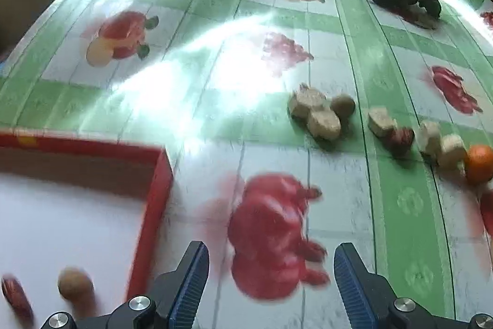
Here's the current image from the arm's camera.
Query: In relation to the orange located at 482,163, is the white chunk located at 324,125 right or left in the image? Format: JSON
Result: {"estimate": "left"}
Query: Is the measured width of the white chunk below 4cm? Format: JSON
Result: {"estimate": true}
